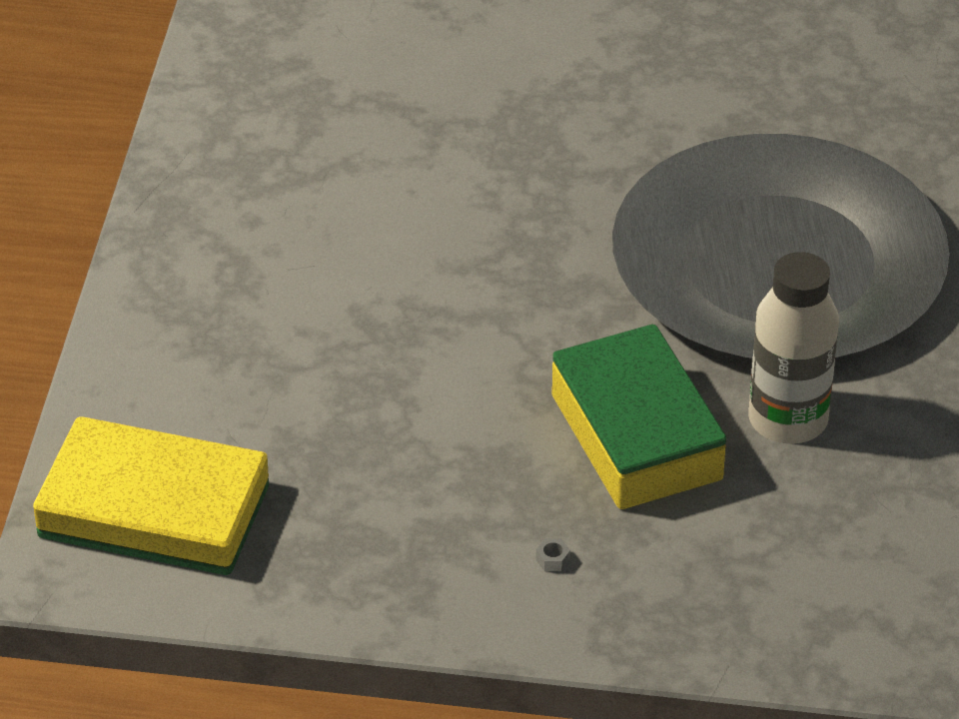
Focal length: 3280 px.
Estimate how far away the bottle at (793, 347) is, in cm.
178.2
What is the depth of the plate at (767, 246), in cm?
191.9
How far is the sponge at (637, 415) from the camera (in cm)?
180.8
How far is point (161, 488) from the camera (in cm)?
176.8
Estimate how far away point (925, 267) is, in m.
1.909
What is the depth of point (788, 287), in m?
1.756
